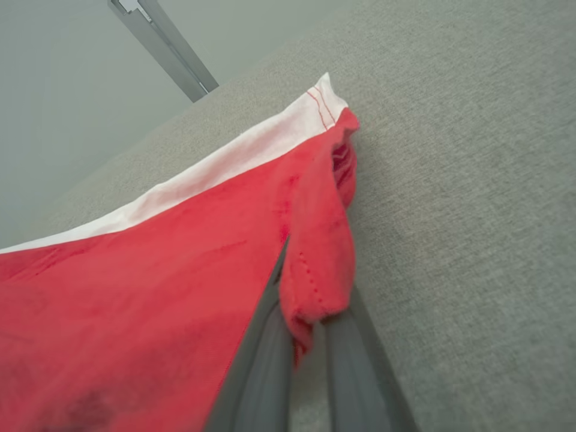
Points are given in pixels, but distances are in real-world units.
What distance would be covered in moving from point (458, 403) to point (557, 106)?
130mm

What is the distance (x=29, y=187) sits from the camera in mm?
759

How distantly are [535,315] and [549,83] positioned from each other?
0.111 m

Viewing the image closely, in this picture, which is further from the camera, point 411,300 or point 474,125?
point 474,125

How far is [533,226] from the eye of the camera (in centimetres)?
10.3

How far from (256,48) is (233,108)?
0.436 meters

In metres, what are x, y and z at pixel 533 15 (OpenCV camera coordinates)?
(0.142, -0.116, 0.159)

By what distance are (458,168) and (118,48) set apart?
2.247 feet

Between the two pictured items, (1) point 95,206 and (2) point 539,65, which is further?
(1) point 95,206

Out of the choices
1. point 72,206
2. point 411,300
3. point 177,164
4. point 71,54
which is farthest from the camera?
point 71,54

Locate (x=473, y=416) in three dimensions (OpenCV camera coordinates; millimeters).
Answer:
(56, 61, 85)

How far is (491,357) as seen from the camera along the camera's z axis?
3.54 inches

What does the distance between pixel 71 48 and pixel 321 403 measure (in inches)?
29.25

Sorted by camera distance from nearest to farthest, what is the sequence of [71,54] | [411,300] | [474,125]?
[411,300] < [474,125] < [71,54]

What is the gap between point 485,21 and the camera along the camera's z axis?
17.5 centimetres

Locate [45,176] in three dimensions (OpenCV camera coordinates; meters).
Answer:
(-0.608, -0.099, 0.744)

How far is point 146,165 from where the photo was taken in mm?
299

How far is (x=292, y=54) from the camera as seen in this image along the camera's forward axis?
0.964ft

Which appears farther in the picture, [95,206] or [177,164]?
[95,206]

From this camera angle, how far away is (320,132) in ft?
0.544

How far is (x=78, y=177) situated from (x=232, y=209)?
30.78 inches

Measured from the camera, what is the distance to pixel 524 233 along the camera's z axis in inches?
4.05

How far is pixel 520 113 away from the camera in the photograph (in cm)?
12.9
